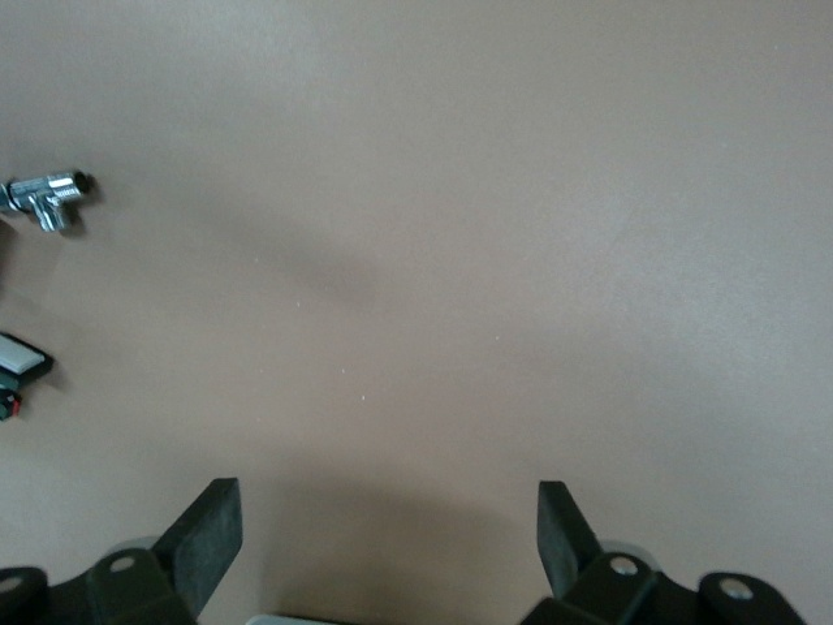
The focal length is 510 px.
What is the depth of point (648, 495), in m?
0.39
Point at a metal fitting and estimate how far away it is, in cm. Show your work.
Position in the image: (39, 195)
Edges: (43, 177), (51, 230)
Size in pixels = √((51 - 43)² + (230 - 177)²) = 54 px
Real size ≈ 3.5 cm
Depth = focal length · real size / size in pixels = 510 · 3.5 / 54 = 33.1 cm
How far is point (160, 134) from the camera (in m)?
0.34
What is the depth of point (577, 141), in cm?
33.3
